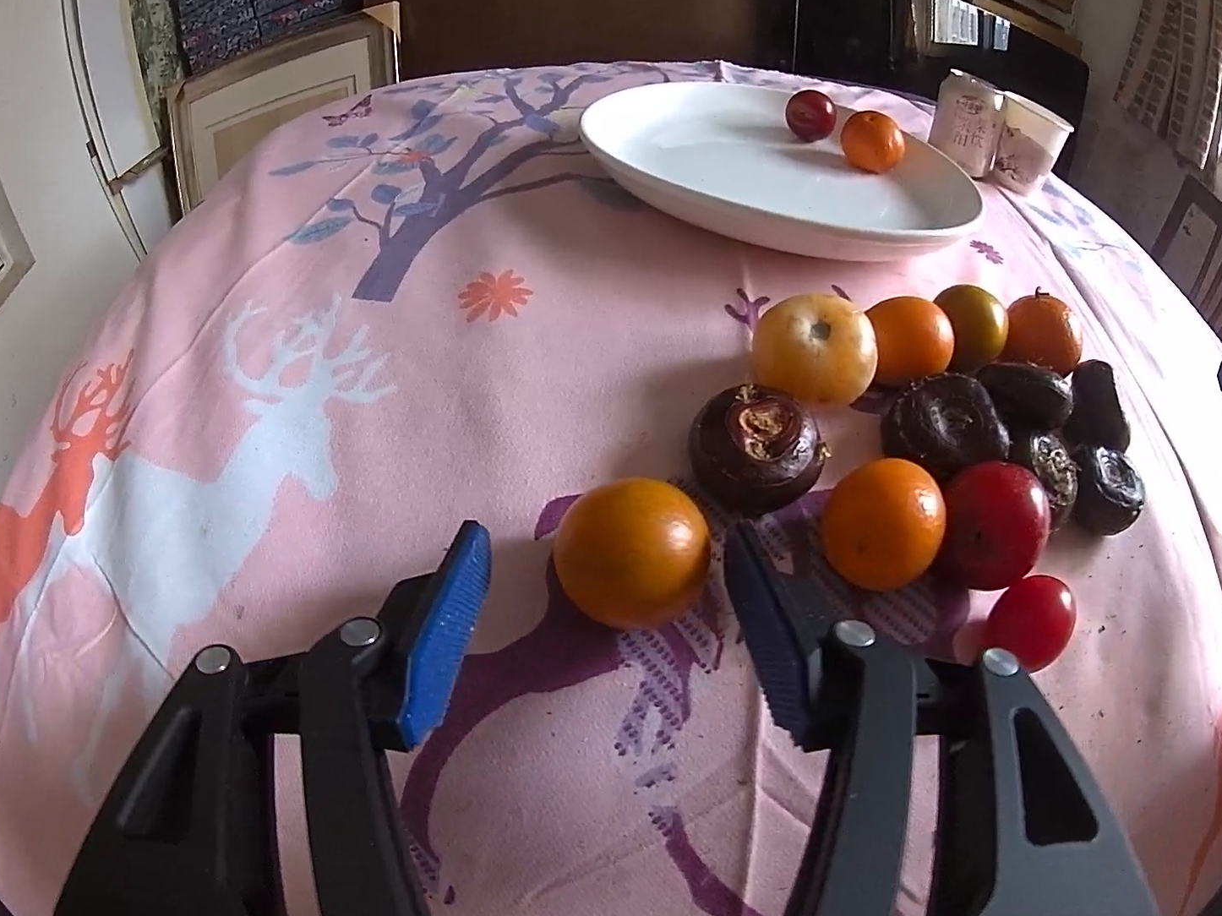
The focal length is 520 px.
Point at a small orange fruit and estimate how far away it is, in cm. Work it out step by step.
Position in the image: (634, 543)
Edges: (553, 553), (709, 553)
Apparent size = 709 - 553 = 156 px
True size: about 3.6 cm
Distance = focal length * true size / apparent size = 520 * 3.6 / 156 = 12.0 cm
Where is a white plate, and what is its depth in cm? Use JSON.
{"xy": [713, 155], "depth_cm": 31.2}
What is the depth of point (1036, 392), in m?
0.134
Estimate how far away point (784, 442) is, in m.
0.143
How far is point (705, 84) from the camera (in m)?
0.354
